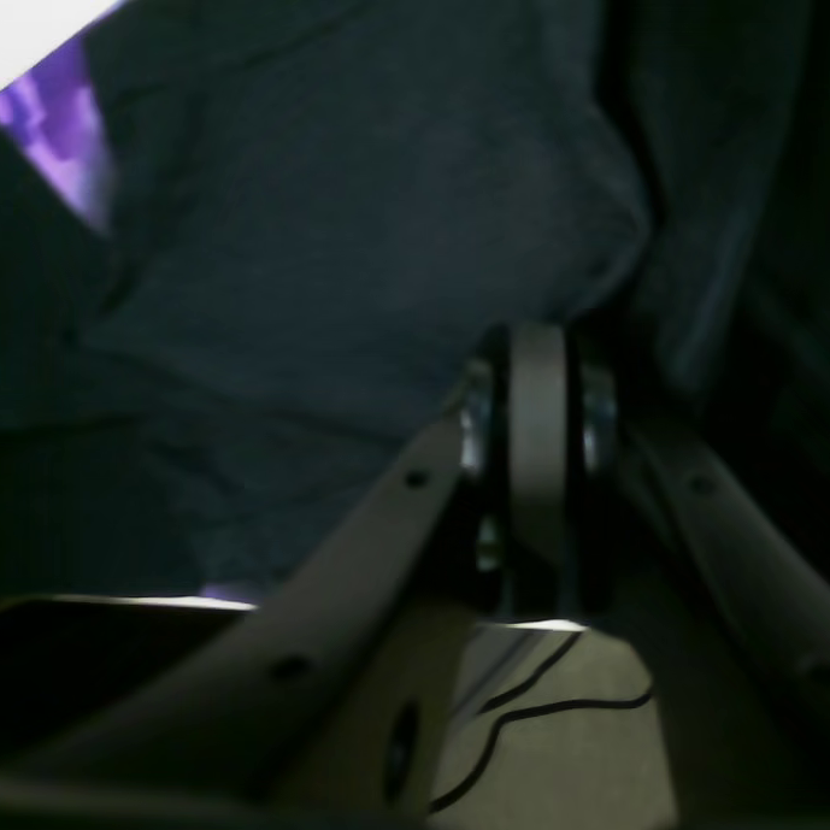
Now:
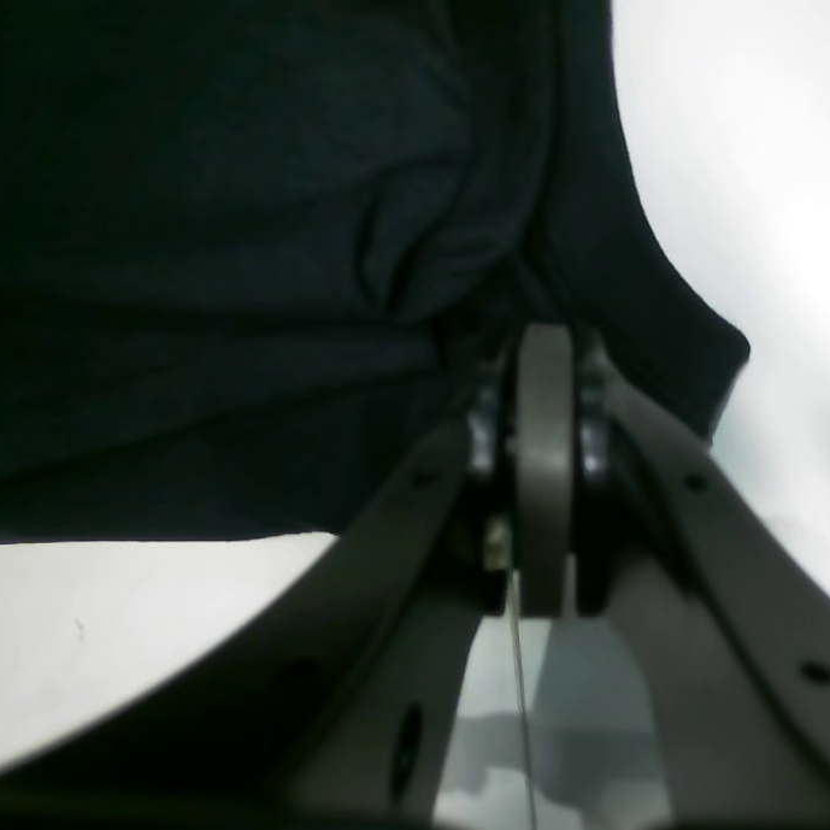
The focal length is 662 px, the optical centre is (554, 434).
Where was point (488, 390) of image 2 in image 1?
on the gripper
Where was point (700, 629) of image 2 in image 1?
on the gripper
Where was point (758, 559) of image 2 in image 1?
on the gripper
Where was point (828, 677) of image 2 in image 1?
on the gripper
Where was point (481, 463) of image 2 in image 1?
on the gripper
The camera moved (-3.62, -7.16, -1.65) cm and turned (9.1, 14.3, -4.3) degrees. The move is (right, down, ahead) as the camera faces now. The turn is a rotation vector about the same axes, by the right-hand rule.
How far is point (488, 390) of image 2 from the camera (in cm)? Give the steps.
Match in image 1: it moves with the camera, so can't triangulate
Depth by eye ≈ 10.1 cm
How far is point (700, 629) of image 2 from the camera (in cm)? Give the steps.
Match in image 1: it moves with the camera, so can't triangulate
Depth by eye ≈ 6.9 cm
